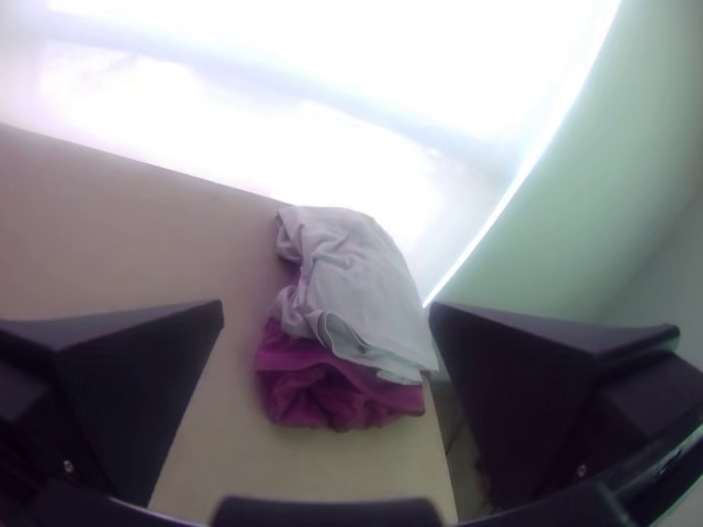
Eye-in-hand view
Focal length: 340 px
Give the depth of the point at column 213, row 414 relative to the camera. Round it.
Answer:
about 11 in
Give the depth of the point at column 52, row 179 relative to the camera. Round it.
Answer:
about 13 in
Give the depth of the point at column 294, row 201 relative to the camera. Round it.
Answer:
about 27 in
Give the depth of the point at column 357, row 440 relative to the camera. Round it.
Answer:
about 12 in
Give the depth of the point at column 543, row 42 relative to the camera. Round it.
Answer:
about 19 in
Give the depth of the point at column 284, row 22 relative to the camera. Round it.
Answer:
about 18 in
